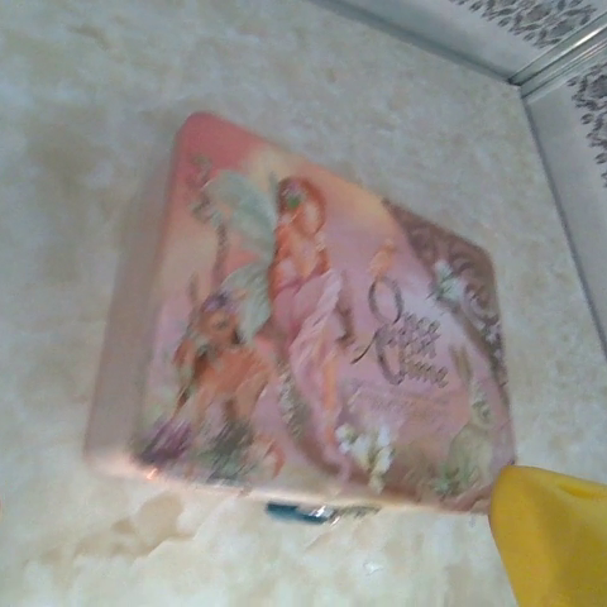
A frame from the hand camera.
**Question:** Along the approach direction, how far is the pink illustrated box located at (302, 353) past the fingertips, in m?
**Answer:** 0.138 m

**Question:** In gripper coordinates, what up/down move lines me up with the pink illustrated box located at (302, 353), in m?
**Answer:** 0.054 m down

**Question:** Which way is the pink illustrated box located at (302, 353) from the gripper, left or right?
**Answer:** Right

